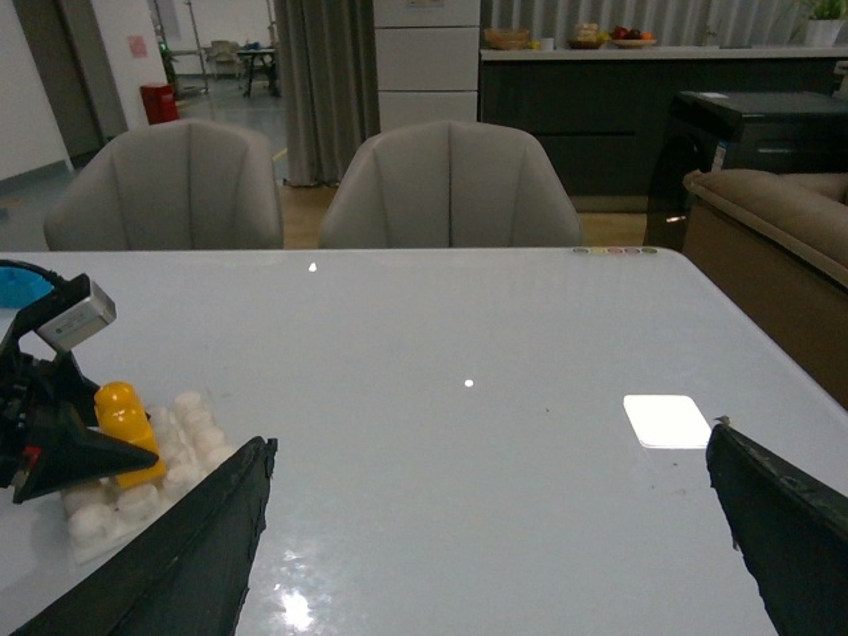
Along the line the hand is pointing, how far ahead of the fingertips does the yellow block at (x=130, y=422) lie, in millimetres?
About 221 millimetres.
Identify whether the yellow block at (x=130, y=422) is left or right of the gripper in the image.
Should be left.
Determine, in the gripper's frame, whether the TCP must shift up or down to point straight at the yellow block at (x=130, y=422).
Move down.
